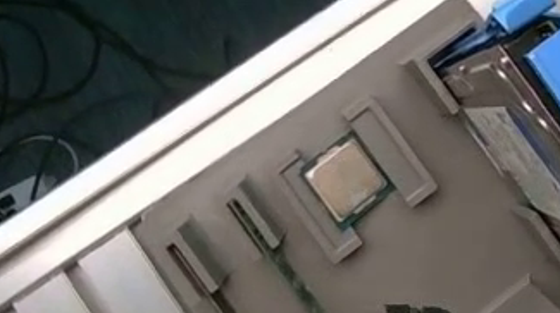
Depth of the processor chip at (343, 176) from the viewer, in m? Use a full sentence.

Relative to the camera, the processor chip at (343, 176) sits at a depth of 0.341 m.

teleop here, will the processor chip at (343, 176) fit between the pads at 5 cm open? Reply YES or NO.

YES

